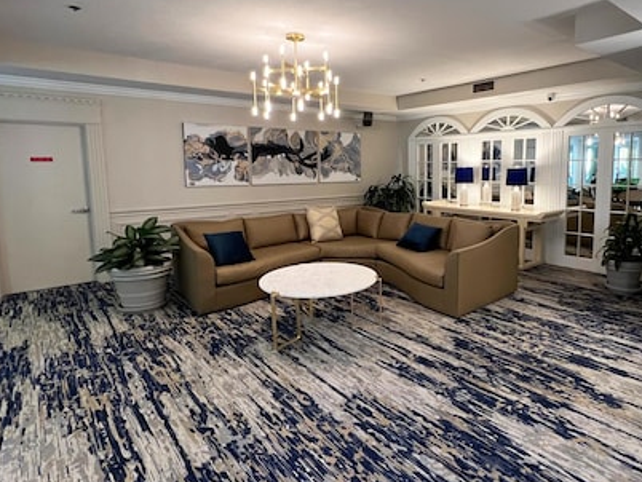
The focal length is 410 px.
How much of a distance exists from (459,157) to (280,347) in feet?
15.1

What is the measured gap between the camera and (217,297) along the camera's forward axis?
14.1 feet

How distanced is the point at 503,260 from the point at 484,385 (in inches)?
70.4

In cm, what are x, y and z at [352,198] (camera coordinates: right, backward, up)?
(62, -720, 77)

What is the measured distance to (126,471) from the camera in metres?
2.27

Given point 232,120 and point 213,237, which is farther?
point 232,120

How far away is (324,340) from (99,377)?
5.13 ft

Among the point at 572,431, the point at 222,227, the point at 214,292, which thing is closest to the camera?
the point at 572,431

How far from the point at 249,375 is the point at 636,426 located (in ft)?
8.01

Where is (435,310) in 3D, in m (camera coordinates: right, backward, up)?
(1.17, -3.96, -0.68)

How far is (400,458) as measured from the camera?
211 cm

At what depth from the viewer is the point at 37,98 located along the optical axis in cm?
497

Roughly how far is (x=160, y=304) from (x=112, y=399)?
168cm

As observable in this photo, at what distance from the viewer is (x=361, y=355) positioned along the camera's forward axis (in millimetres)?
3216

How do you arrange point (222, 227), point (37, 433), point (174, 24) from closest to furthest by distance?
point (37, 433) < point (174, 24) < point (222, 227)

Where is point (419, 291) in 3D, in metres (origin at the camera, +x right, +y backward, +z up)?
(1.06, -4.18, -0.52)

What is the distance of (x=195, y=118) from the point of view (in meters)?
5.67

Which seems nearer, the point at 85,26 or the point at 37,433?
the point at 37,433

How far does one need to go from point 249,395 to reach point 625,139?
4902mm

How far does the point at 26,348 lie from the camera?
12.4 ft

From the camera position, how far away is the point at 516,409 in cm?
237

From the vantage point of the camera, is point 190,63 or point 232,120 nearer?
point 190,63

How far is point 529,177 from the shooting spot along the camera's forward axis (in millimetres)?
5376
